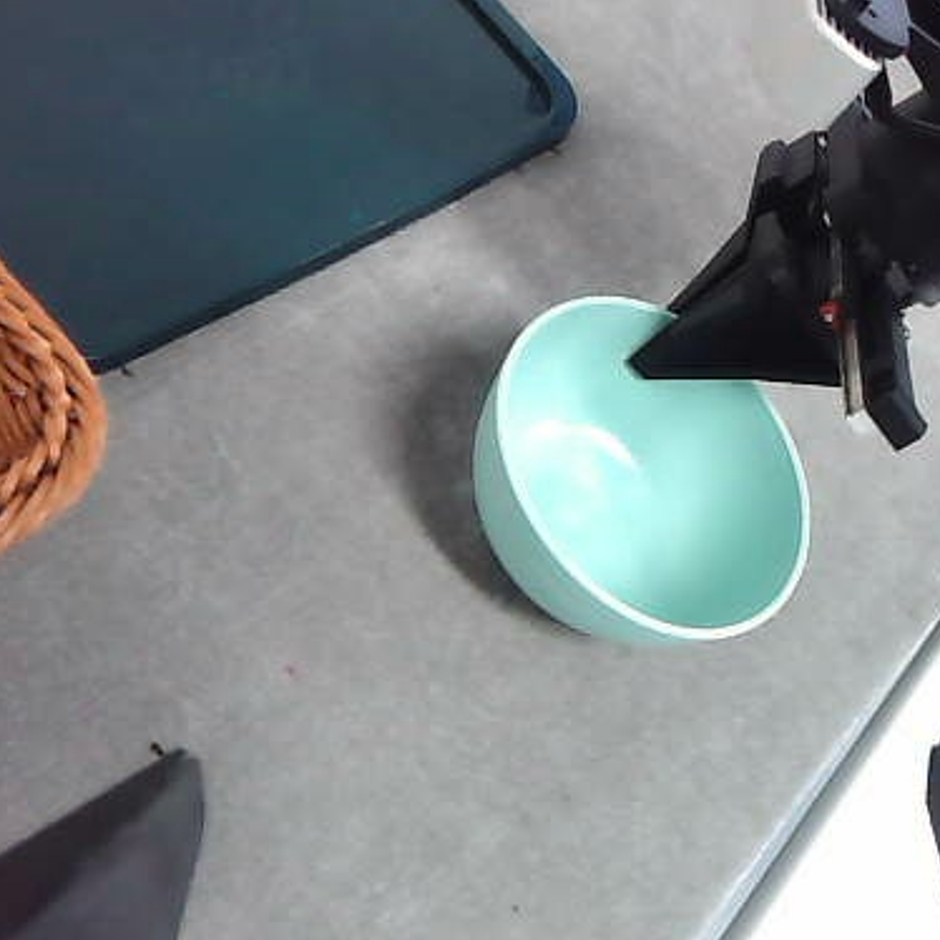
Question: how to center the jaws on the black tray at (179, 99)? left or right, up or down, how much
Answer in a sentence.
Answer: Aligning the claw with the black tray in the gripper's own frame takes 14.2 cm to the left and 6.2 cm up.

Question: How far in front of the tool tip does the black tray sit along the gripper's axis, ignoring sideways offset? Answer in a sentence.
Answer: The fingertips would draw level with the black tray after a forward move of 33.6 cm.

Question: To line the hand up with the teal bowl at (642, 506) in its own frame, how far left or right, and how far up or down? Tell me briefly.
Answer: Go 2.6 cm to the right and 7.7 cm down.

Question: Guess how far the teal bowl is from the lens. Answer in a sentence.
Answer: The z-distance from the camera to the teal bowl is 41.8 cm.

